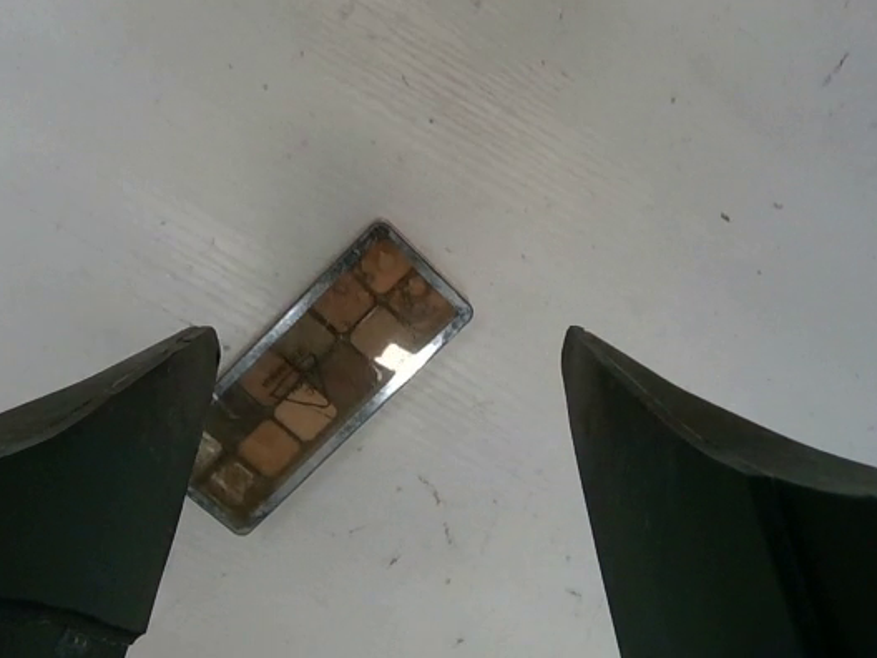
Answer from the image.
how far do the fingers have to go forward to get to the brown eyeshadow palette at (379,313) ~61 millimeters
